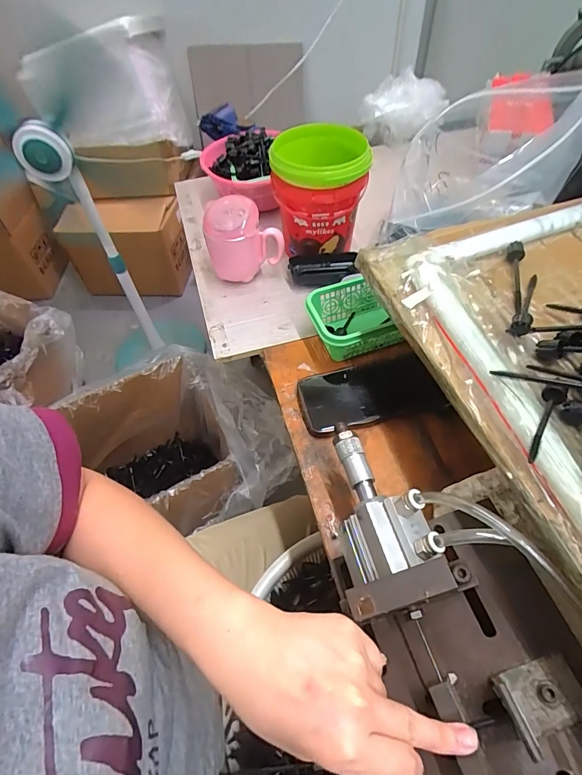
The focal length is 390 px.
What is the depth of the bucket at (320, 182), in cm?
57.3
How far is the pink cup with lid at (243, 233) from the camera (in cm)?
56.9
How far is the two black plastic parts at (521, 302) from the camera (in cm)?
35.0
